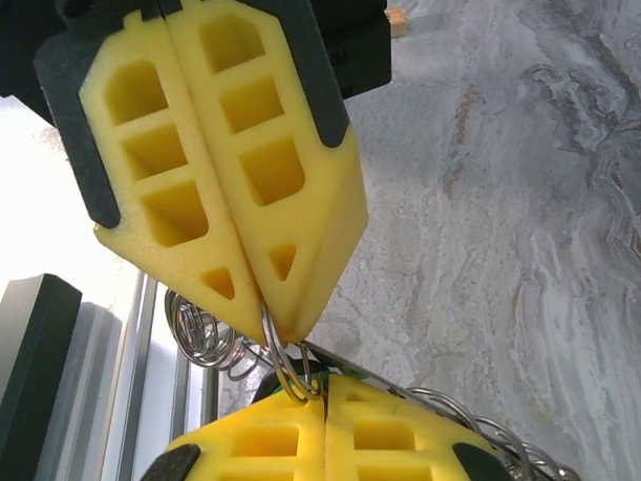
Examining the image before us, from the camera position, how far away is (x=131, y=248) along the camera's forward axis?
7.4 centimetres

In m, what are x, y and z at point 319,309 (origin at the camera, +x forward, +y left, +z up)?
(0.081, 0.000, -0.014)

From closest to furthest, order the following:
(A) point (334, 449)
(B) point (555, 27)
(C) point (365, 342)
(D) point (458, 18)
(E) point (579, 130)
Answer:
1. (A) point (334, 449)
2. (C) point (365, 342)
3. (E) point (579, 130)
4. (B) point (555, 27)
5. (D) point (458, 18)

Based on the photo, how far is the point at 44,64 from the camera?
7.7 cm

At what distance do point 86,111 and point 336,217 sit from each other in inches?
1.98

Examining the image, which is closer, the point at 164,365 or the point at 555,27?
the point at 164,365

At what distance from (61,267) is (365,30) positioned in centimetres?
30.4

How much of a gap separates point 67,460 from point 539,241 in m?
0.310

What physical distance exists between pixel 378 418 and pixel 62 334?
26.1cm

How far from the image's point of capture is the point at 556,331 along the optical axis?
222 mm

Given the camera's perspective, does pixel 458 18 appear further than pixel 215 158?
Yes

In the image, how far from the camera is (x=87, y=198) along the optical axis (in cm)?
7.5

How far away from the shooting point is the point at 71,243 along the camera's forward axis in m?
0.330

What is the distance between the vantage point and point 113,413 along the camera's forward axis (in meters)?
0.244

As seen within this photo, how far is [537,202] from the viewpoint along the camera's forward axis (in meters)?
0.269

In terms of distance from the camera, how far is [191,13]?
7.5 cm

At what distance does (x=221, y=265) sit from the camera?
0.073 meters

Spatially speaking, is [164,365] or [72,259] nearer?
[164,365]

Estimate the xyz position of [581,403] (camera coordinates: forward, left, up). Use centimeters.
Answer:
(20.0, -13.0, -8.1)

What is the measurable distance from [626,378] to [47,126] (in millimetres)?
534

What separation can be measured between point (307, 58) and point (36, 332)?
10.06 inches

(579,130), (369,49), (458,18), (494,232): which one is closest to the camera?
(369,49)

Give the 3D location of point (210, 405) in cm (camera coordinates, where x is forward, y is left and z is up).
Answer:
(23.6, 6.4, -9.6)
